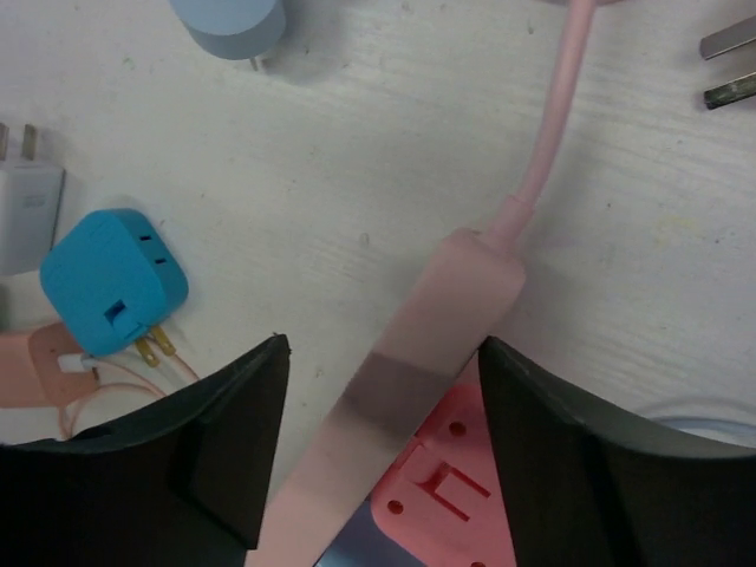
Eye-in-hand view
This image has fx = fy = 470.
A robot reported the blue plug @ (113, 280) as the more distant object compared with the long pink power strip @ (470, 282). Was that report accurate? yes
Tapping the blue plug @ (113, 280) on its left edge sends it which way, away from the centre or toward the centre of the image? toward the centre
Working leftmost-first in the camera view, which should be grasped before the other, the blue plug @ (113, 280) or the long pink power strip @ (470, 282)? the blue plug
